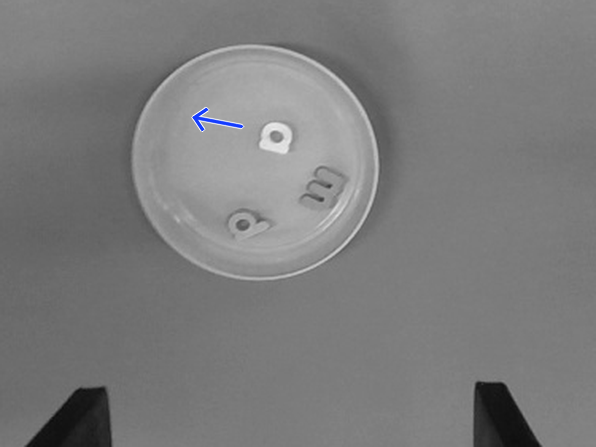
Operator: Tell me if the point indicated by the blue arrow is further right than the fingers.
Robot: no
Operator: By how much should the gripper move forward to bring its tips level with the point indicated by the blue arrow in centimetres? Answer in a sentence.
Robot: The approach-axis offset between the TCP and the point indicated by the blue arrow is 34.6 centimetres.
